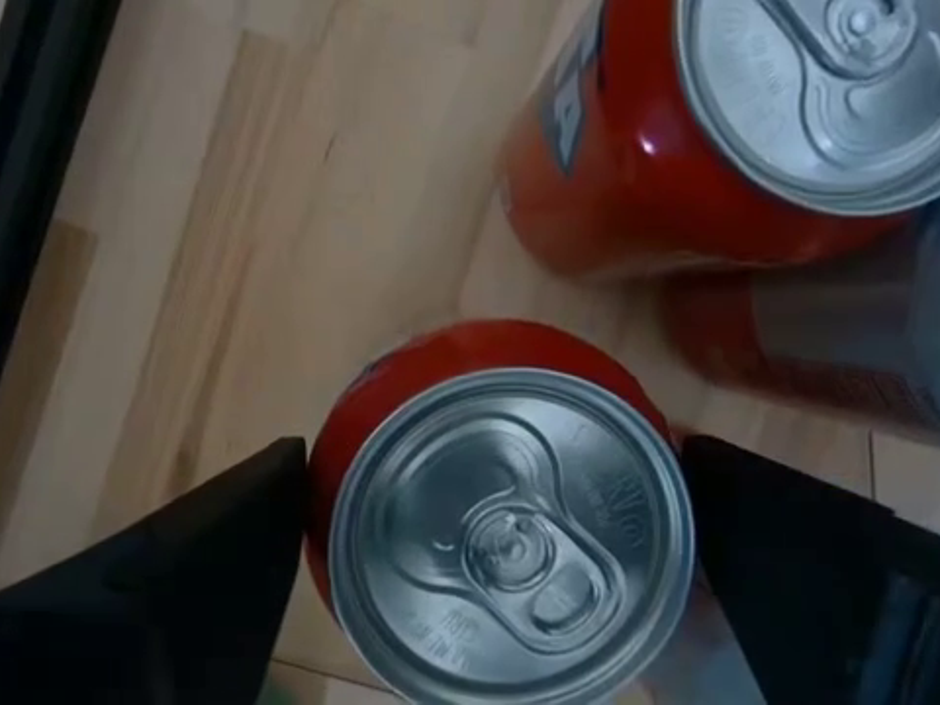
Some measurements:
Input: If a divider were set up midway between the silver-grey can at pixel (514, 535) and the red can at pixel (702, 155), which compartment would the red can at pixel (702, 155) end up in, from the camera's view: right or left? Return JSON.
Output: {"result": "right"}
Input: Imagine looking back at the camera from the far side of the scene. Would the silver-grey can at pixel (514, 535) be on your right or left compared to the red can at pixel (702, 155)? Return JSON.
Output: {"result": "right"}
